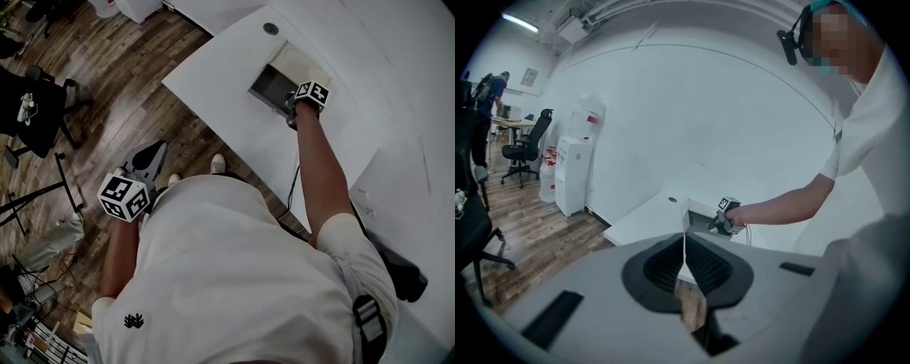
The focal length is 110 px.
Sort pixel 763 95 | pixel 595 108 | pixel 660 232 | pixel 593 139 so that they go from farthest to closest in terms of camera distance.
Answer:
pixel 593 139
pixel 595 108
pixel 763 95
pixel 660 232

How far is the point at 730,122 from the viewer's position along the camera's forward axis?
0.68 meters

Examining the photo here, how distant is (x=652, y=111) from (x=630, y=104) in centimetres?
23.5

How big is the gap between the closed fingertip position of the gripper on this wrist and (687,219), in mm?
384

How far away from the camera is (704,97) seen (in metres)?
0.68

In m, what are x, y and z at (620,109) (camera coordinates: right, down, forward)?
(-0.555, -0.646, 0.791)

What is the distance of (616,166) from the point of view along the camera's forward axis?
0.88m

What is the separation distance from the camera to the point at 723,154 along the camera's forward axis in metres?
0.73

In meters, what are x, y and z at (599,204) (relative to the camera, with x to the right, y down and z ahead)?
(-0.883, 0.251, 0.972)

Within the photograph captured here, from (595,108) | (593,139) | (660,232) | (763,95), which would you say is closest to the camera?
(660,232)

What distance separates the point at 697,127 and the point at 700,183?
0.41m

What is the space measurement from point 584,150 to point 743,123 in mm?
1381

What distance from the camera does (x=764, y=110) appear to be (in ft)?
2.00

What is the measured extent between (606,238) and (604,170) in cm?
86.9

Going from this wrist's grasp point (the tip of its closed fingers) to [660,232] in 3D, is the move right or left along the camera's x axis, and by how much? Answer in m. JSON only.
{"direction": "left", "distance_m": 0.092}

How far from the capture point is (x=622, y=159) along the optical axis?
856 mm

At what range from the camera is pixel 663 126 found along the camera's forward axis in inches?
30.09

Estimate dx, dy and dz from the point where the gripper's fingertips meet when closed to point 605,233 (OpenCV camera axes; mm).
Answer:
(-245, 110, 163)

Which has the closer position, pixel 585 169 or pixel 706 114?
pixel 706 114

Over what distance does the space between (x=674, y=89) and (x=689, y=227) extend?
38.13 inches

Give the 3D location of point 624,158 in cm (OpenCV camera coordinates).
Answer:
(-49.7, -19.7, 85.1)

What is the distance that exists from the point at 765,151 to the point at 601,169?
1.44 m

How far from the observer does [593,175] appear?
0.93 meters

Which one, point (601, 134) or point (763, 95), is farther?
point (601, 134)

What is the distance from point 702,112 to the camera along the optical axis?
702mm

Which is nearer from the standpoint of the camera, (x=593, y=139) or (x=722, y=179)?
(x=722, y=179)

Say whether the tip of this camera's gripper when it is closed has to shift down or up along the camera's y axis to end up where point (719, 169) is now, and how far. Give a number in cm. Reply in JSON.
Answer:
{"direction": "up", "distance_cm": 13.6}
